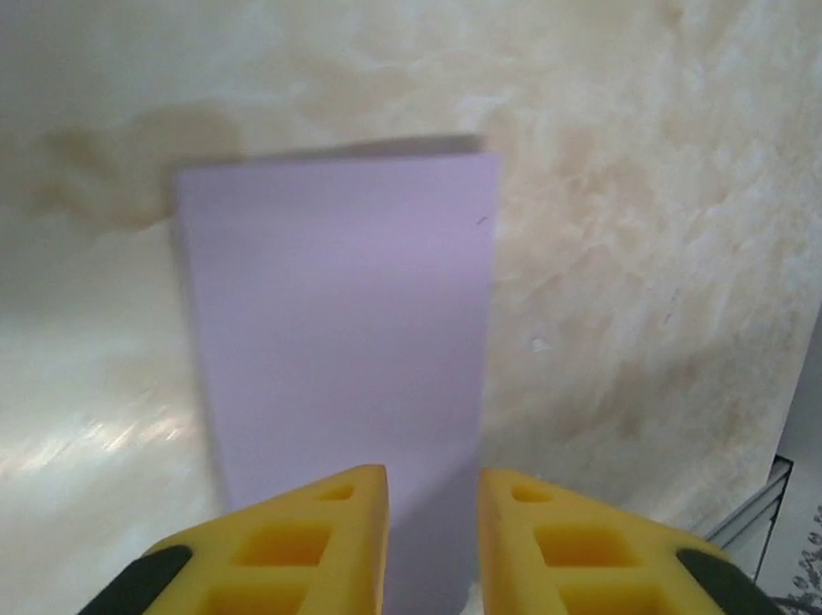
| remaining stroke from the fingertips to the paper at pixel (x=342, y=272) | 0.074 m. |
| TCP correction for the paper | Left 0.026 m, then up 0.010 m. |
